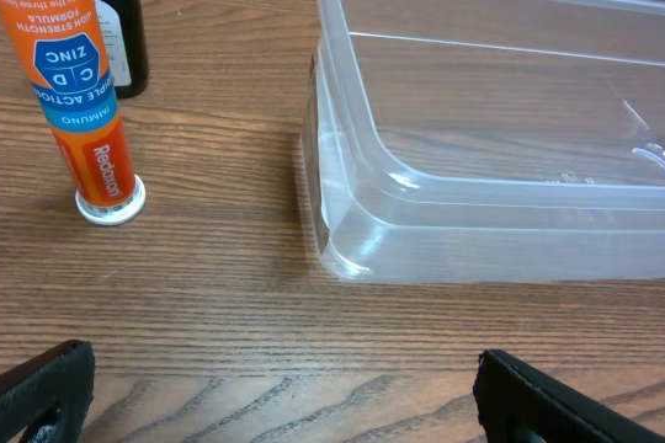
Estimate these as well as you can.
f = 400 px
Suppose two grippers wait at opposite side edges of the image. Which one, left or right, has the longer reach to the orange tube at (x=53, y=30)?

right

To close up the packing gap between the gripper and the dark bottle at (x=122, y=26), which direction should the dark bottle at (x=122, y=26) be pushed, as seen from the camera, left or right?

right

If the dark bottle at (x=122, y=26) were reflected across the gripper in the camera view, which side of the gripper would it end up on, right or left?

right

With only the camera's flash as light, would the dark bottle at (x=122, y=26) receive less flash light than the orange tube at (x=53, y=30)?

yes

